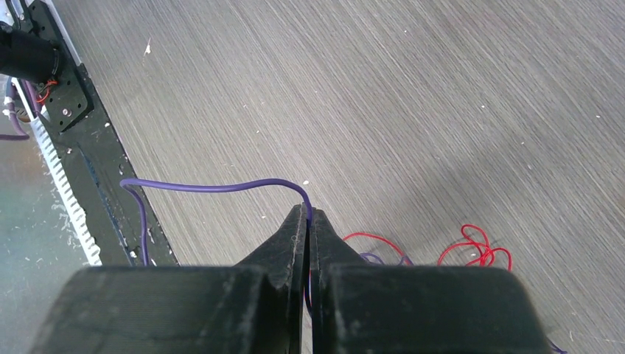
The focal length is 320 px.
(1) How much more distant from the viewpoint is the surface at x=216, y=221 than the surface at x=590, y=86? (in cm) Just the number.
Solution: 10.6
(2) How much more distant from the viewpoint is the surface at x=223, y=202 than the surface at x=422, y=262? (in cm) Just the number.
Solution: 6.8
(3) How much more distant from the viewpoint is the surface at x=59, y=45 than the surface at x=278, y=94? (in cm) Just the number.
Solution: 9.5
(4) The surface at x=223, y=202 and the surface at x=422, y=262: distance? (in cm) Just the number.
Solution: 22.4
(5) From this vantage point, how far off is the surface at x=413, y=178? (in cm) Just the number.
Solution: 30.6
(6) How far do you reckon the surface at x=216, y=221 is from the surface at x=59, y=45? (in cm) Just the number.
Solution: 35.2
